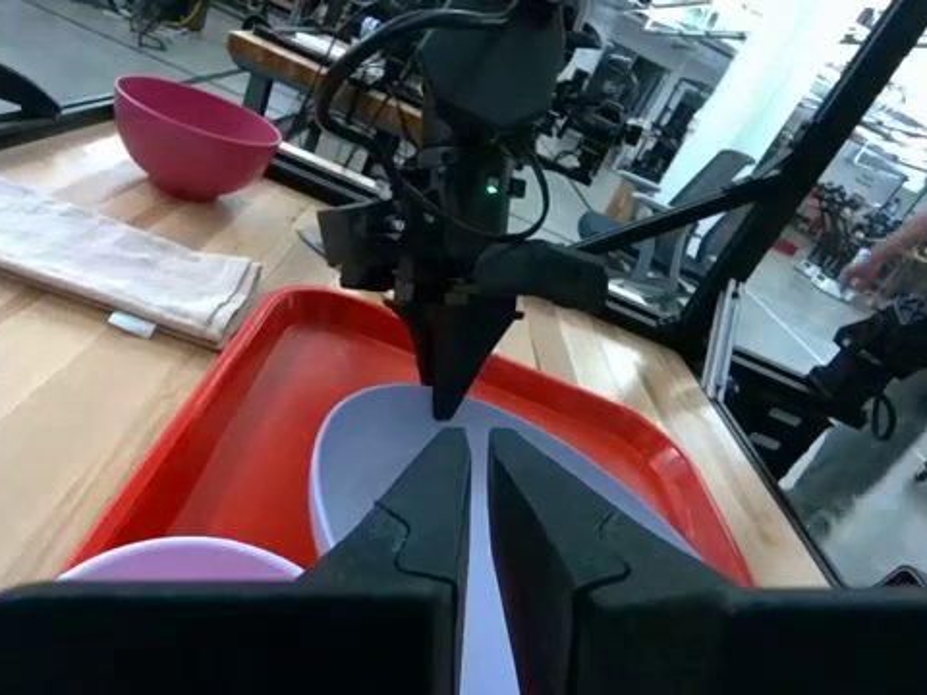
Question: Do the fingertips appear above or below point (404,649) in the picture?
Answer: above

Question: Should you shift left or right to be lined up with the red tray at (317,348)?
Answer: left

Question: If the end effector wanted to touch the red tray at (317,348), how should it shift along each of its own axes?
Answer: left by 9.0 cm, down by 9.6 cm and forward by 33.0 cm

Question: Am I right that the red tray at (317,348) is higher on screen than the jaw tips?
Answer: yes

